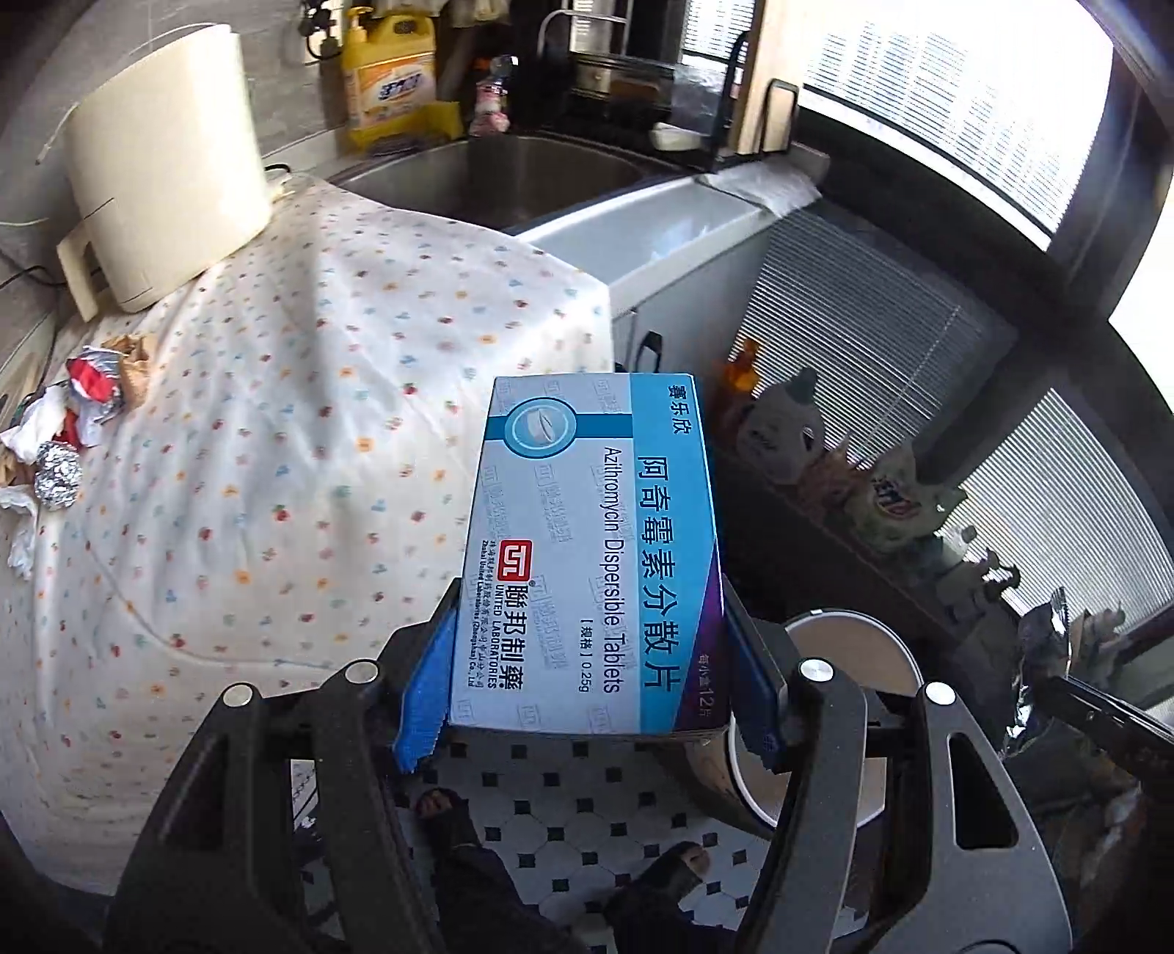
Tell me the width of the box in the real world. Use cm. 6.1 centimeters
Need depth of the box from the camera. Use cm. 9.7 centimeters
